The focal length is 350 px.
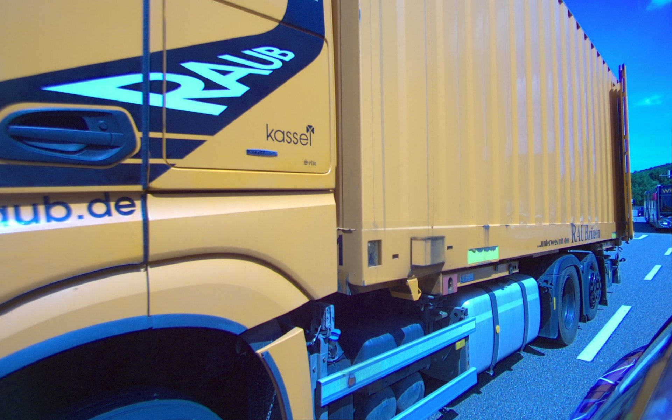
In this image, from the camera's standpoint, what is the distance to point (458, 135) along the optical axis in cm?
231

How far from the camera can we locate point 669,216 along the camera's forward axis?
21.4m

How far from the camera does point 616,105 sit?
243 inches

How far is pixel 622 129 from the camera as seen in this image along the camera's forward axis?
6231mm

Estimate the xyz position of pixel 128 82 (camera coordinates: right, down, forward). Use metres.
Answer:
(-0.70, -0.41, 1.20)

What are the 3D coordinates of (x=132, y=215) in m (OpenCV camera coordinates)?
(-0.70, 0.03, 1.22)

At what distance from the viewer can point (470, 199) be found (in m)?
2.50

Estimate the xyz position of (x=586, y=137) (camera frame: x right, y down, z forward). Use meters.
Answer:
(3.31, -0.86, 4.52)

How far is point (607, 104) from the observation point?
5732 millimetres

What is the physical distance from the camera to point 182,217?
1381mm

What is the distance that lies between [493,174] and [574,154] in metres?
2.17

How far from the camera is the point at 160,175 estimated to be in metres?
1.33

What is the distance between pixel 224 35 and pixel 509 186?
2.55 m

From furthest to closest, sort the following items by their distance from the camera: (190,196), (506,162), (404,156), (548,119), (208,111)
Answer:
1. (548,119)
2. (506,162)
3. (404,156)
4. (208,111)
5. (190,196)

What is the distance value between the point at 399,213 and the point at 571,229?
2.93 metres

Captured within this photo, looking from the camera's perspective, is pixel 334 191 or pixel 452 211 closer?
pixel 334 191

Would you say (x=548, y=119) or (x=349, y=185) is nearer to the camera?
(x=349, y=185)

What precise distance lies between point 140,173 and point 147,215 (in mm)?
148

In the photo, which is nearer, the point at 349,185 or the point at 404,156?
the point at 349,185

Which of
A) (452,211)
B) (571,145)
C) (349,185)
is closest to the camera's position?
(349,185)

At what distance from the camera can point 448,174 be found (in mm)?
2023

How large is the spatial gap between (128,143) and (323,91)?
0.82 metres

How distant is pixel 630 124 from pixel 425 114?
7287mm
